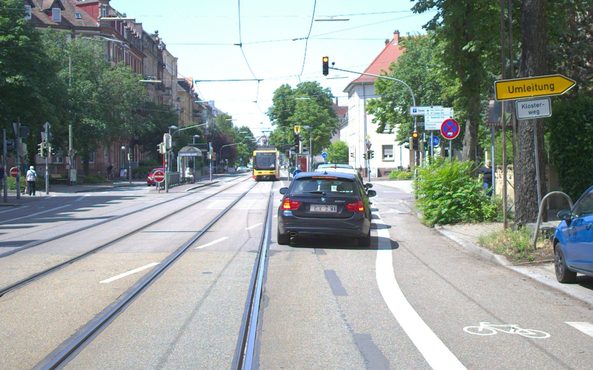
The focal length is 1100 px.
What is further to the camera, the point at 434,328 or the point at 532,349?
the point at 434,328

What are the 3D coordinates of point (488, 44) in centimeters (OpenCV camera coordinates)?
(472, -344, 2710)

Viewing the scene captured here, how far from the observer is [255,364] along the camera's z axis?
8.57m

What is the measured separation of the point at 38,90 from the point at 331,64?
27382mm

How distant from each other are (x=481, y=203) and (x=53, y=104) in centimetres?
4665

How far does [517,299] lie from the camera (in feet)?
43.2

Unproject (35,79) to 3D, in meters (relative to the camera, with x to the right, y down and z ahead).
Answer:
(-16.58, -6.68, 69.89)

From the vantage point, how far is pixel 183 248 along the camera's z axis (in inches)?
790

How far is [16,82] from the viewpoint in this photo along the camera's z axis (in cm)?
6982

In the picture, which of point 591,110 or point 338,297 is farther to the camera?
point 591,110

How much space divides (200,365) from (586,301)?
6524 millimetres

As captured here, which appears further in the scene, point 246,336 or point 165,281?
point 165,281

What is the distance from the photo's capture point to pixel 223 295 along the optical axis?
12875 mm

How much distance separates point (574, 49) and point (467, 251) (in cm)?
1476

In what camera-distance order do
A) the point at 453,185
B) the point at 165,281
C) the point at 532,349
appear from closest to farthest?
1. the point at 532,349
2. the point at 165,281
3. the point at 453,185

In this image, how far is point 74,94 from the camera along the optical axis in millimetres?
77566

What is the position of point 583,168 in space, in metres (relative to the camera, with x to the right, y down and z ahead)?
(8.07, -0.46, 30.99)

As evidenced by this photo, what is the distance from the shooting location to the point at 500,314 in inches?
458

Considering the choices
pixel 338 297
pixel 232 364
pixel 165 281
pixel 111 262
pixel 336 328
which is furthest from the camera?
pixel 111 262

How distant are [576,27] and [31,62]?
48.6 metres

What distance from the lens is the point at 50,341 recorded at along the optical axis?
9509 millimetres

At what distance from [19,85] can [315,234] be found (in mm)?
54115

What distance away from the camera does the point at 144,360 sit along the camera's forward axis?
28.0ft
